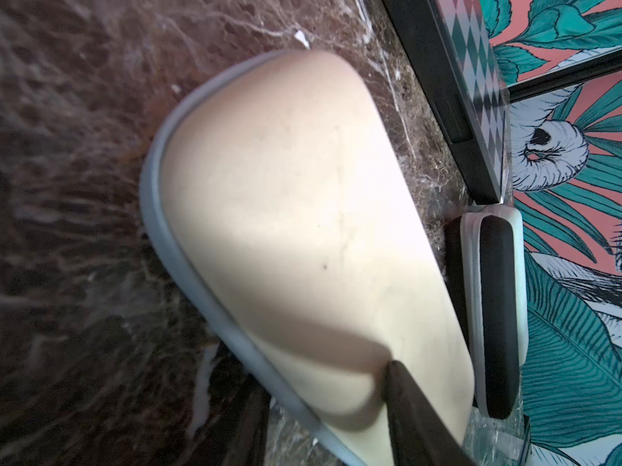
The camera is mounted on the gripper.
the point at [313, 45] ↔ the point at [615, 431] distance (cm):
84
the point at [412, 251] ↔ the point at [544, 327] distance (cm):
71
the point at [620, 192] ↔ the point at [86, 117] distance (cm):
82
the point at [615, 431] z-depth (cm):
50
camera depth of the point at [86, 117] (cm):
7
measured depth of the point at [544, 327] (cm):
58
